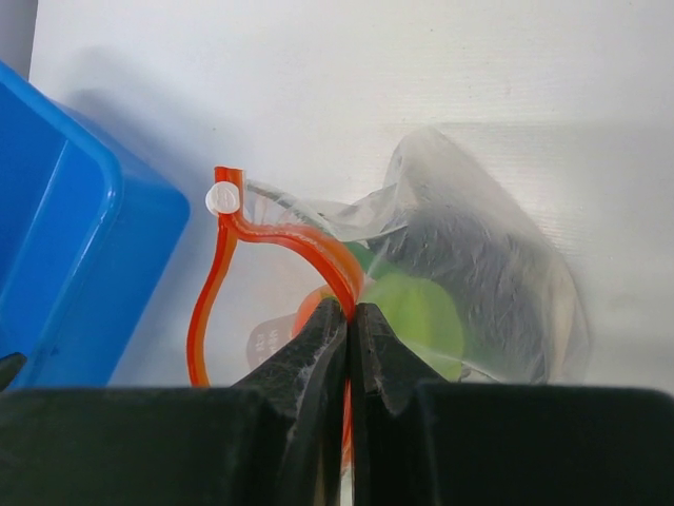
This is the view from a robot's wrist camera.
- How far into the scene is point [28, 182], counting from the camera in m? Tell me briefly.
- Approximately 0.619 metres.
- What's the spatial distance between point [374, 143] and point [612, 303] in m? Tell me briefly.
- Straight line: 0.236 metres.
- How far does the camera sit from point [612, 303] in m? Answer in a sentence.
- Point [612, 303] sits about 0.325 metres away.
- Find the distance between point [374, 143] and the camera. Measure in m. Answer in a sentence.
- I'd say 0.417 metres.
- How far into the scene is point [504, 164], counting from the camera in m? Answer in a sentence.
- Its depth is about 0.364 metres.
